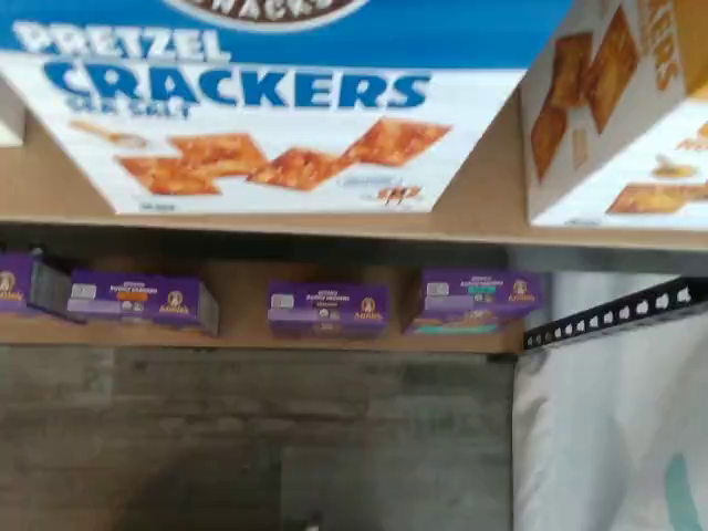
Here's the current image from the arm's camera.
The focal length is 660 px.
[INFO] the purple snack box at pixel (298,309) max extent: 13.3cm
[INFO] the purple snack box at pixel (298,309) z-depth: 74.3cm
